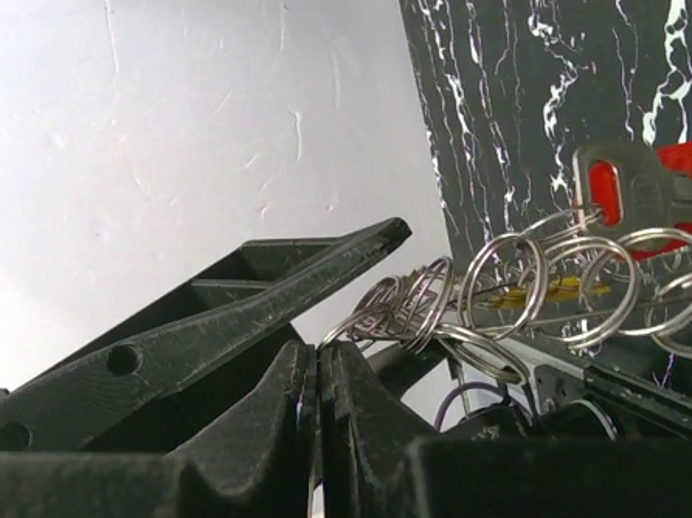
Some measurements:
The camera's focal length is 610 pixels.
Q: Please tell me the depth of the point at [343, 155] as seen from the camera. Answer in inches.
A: ~29.6 in
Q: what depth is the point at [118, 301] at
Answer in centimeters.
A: ~70.3 cm
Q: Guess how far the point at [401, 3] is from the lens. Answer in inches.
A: ~27.5 in
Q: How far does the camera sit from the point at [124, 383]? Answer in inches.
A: ~6.2 in
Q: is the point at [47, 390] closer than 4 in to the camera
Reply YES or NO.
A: NO
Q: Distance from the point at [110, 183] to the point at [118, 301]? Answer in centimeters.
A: ~13.6 cm
